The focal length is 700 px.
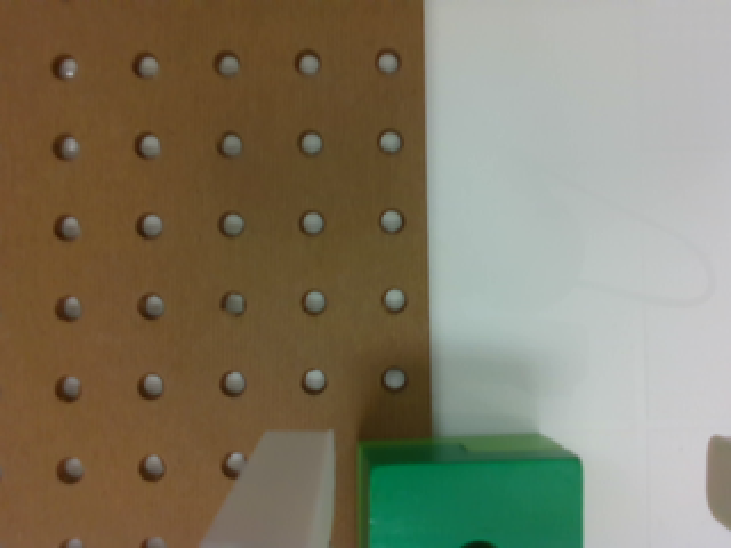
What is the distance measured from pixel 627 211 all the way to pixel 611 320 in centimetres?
3.5

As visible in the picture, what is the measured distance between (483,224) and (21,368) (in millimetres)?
152

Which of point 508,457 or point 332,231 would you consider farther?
point 332,231

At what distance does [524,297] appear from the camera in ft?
0.734

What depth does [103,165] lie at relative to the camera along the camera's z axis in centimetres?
22.1

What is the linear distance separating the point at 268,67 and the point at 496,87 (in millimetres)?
73

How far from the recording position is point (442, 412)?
22.3 cm

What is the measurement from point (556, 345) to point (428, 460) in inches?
2.36

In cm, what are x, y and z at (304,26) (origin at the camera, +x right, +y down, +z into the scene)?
(-2.0, -7.8, 22.1)

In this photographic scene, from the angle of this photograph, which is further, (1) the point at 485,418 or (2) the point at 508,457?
(1) the point at 485,418

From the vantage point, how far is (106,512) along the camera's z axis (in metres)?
0.220

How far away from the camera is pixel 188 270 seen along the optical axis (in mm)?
221

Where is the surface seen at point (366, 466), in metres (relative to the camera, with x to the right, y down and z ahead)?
(0.000, 0.054, 0.196)

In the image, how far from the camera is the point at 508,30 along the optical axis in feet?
0.735

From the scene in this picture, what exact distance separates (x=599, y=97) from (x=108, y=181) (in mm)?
157

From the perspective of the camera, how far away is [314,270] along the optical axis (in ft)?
0.725

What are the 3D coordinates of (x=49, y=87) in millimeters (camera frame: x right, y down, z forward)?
(-100, -58, 221)

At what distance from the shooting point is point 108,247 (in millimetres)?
220

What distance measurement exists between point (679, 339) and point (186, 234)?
0.160 metres

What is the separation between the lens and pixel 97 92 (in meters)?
0.221
